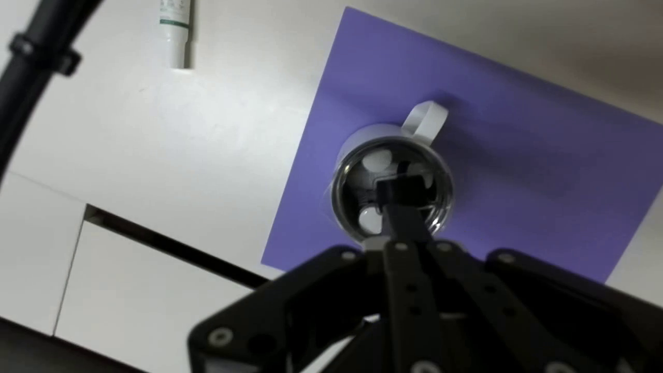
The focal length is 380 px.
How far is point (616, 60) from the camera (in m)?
0.320
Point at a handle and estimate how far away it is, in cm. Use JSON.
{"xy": [432, 121], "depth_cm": 26.4}
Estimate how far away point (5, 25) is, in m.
0.337
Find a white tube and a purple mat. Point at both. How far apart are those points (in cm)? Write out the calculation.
White tube: pixel (175, 31), depth ≈ 31.5 cm
Purple mat: pixel (549, 156), depth ≈ 34.4 cm
Gap in the image plane ≈ 34.1 cm
Depth gap = 34.4 - 31.5 = 2.9 cm
Straight-line distance = sqrt(gap in the image plane^2 + depth gap^2) = sqrt(34.1^2 + 2.9^2) = 34.2 cm
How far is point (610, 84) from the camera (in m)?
0.325
